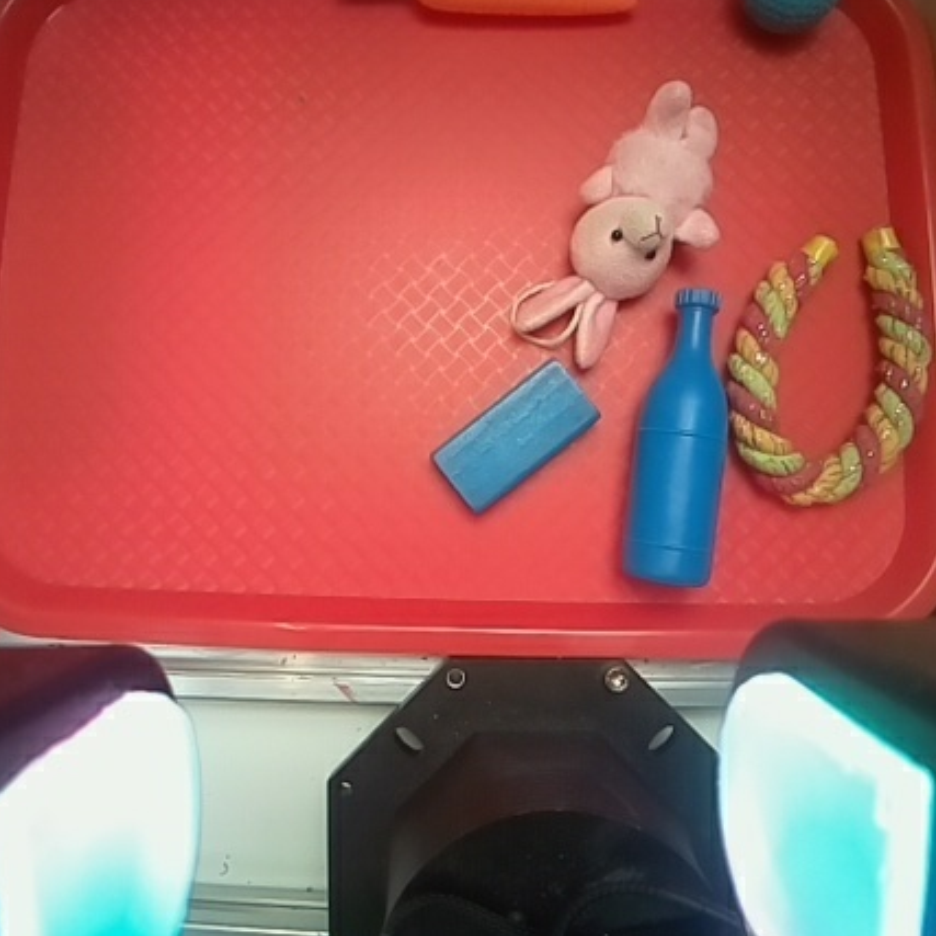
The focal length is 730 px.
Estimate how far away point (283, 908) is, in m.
0.28
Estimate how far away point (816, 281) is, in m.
0.29
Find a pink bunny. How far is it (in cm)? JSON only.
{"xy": [634, 224], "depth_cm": 27.1}
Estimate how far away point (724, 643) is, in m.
0.27
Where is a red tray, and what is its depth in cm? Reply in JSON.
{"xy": [204, 334], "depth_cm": 30.3}
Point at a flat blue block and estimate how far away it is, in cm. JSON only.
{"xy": [514, 437], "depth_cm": 27.9}
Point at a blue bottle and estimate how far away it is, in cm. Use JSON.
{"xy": [678, 441], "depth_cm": 26.3}
